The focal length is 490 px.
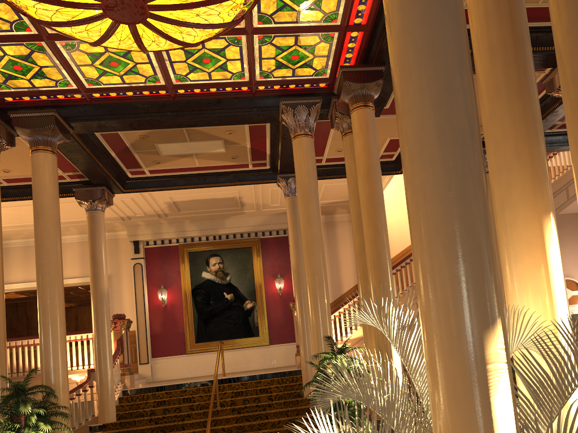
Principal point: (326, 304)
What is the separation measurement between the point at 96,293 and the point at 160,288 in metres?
5.00

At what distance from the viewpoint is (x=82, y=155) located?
8.86m

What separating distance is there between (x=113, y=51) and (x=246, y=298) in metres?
9.52

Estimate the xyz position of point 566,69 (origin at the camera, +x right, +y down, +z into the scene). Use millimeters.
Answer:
(1101, -1093, 2288)

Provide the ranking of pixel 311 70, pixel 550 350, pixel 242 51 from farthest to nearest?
pixel 311 70, pixel 242 51, pixel 550 350

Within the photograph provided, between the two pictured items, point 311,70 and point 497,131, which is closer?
point 497,131

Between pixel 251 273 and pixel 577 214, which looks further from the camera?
pixel 577 214

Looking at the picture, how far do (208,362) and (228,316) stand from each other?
1.52m

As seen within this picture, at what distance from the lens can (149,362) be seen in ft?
48.8

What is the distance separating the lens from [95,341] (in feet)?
33.4

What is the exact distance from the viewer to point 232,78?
746cm

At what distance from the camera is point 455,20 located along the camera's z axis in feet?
6.80

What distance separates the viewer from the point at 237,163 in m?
10.7

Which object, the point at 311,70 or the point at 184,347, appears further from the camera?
the point at 184,347

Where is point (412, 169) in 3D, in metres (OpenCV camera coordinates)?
(0.35, -0.57, 2.09)

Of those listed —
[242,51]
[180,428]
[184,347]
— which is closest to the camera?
[242,51]

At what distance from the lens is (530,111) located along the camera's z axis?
117 inches

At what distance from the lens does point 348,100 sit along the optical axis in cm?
721

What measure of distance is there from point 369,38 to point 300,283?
5242 mm

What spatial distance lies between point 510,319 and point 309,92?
21.9 ft

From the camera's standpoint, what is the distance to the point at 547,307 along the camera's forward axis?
2.87m

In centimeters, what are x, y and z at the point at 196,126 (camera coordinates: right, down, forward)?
(-225, -298, 822)

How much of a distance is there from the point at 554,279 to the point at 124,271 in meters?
14.7
